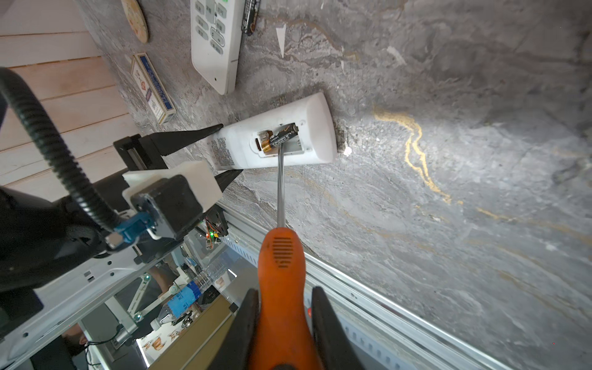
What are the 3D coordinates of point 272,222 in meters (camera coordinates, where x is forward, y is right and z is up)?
(0.301, -0.015, -0.055)

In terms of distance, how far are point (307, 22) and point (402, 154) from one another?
0.342 feet

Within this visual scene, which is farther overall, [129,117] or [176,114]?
[129,117]

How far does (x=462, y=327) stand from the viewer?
0.550ft

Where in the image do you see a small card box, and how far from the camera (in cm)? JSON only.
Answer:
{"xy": [153, 86], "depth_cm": 31.8}

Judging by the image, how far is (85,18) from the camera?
426mm

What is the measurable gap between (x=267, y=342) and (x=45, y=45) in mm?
744

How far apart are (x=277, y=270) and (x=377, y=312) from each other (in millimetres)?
215

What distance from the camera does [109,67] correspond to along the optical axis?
1.551ft

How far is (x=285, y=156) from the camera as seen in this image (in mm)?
180

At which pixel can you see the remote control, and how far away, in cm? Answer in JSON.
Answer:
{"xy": [318, 130], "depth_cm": 15.1}

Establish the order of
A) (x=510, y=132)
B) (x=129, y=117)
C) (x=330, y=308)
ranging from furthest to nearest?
(x=129, y=117), (x=510, y=132), (x=330, y=308)

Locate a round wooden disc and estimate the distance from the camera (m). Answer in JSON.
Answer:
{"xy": [135, 19], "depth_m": 0.274}

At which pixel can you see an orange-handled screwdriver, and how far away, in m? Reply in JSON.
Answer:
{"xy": [282, 272], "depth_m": 0.081}

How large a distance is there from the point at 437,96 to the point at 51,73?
0.749 m

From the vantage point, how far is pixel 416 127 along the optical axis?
0.124m

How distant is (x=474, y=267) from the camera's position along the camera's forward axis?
14.0 cm

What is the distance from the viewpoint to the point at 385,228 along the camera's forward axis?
173 mm

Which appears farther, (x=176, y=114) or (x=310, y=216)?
(x=176, y=114)

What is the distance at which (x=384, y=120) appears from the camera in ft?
0.442

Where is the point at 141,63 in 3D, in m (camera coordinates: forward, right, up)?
(0.310, -0.212, 0.167)
